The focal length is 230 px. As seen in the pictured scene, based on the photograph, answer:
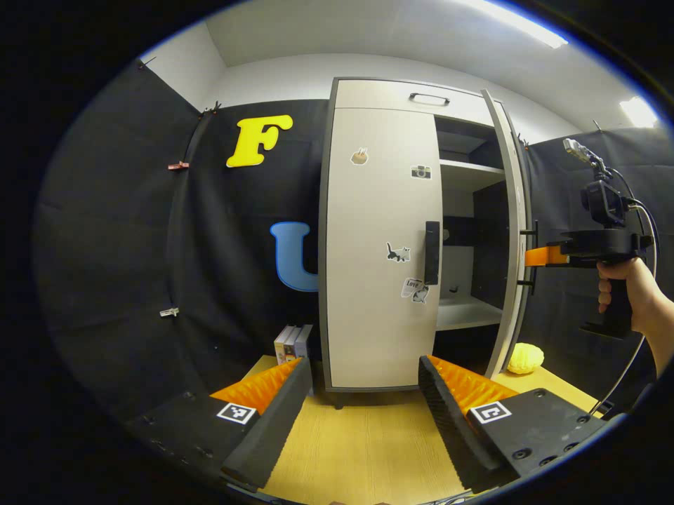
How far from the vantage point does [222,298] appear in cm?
90.4

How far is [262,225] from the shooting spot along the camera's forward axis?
89.8 centimetres

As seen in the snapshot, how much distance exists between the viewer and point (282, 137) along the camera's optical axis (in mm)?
883

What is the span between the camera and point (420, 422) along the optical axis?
0.432 m

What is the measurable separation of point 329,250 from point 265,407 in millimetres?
412

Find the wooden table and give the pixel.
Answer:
[365,449]

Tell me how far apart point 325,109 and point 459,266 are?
1004mm

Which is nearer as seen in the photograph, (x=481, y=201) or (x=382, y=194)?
(x=382, y=194)

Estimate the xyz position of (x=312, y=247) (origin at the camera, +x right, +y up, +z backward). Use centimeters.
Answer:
(-9.8, 2.4, -89.5)

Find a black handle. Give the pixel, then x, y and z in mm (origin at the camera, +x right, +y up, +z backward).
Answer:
(431, 252), at (192, 0, -428)

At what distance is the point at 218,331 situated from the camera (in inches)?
35.66

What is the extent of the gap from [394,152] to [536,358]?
34.58 inches

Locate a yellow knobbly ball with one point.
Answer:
[524,358]

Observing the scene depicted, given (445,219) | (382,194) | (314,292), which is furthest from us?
(314,292)

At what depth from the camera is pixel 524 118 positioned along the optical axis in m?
0.729

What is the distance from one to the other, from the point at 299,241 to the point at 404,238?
1.712ft

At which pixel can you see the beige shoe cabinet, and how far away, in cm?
[401,95], 45.9 cm

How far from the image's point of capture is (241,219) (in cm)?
89.4

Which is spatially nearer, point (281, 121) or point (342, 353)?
point (342, 353)

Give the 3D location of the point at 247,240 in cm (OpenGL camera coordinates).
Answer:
(-38.1, 5.9, -89.9)

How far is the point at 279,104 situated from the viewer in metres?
0.875
